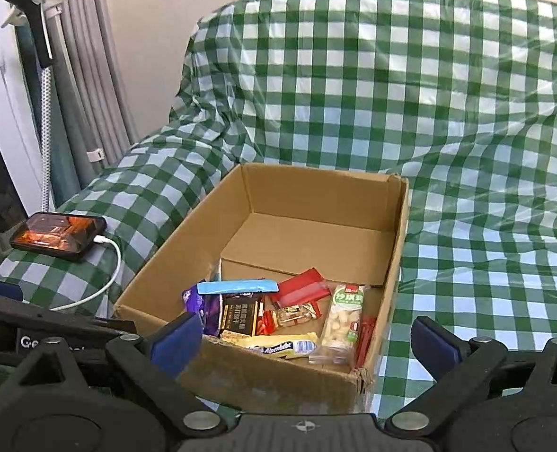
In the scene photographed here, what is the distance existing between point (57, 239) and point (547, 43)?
90.3 cm

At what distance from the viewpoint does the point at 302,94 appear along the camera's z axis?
0.683 metres

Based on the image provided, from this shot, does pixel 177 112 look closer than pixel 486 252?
No

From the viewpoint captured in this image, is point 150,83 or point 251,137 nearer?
point 251,137

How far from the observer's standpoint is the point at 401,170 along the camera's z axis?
608 millimetres

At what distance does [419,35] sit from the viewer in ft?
1.863

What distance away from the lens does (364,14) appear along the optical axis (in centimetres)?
58.7

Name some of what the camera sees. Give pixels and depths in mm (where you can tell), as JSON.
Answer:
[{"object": "red wrapper", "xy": [303, 290], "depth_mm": 482}, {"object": "light blue bar", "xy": [239, 286], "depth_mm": 471}, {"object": "checked cloth", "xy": [523, 226], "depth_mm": 550}, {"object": "purple packet", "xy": [206, 308]}, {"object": "open cardboard box", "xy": [263, 372], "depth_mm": 308}, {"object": "phone", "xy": [58, 235], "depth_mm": 422}]

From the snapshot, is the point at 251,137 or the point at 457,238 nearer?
the point at 457,238

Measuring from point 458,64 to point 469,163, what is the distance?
196 millimetres

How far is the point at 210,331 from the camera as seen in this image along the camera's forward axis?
1.379 feet

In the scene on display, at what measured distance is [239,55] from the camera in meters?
0.688

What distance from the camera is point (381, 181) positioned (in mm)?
526

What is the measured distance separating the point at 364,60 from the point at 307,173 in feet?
0.872

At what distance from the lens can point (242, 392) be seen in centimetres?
35.1

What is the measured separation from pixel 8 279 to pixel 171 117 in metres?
0.635

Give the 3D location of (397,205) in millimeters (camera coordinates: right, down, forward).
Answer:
(186, -33, 536)

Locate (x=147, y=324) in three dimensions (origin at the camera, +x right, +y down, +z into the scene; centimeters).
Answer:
(-14.0, 10.3, 34.9)
